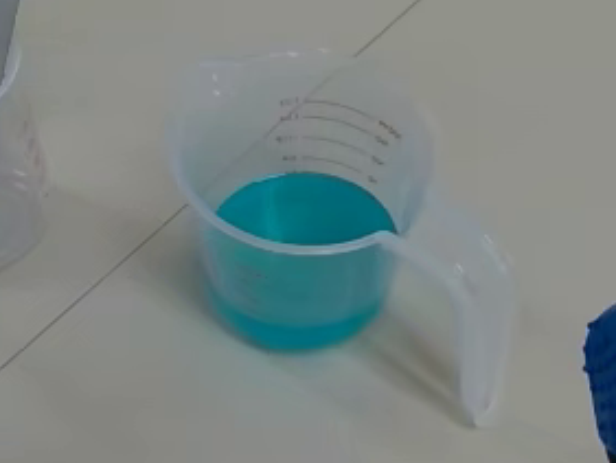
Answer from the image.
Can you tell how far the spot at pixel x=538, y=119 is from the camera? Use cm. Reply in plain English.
Around 43.1 cm.
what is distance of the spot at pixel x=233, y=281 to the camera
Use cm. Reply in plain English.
Approximately 31.4 cm.
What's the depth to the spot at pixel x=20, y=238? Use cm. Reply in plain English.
I'd estimate 37.0 cm.
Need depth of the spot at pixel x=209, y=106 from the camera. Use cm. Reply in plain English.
It's about 32.6 cm away.
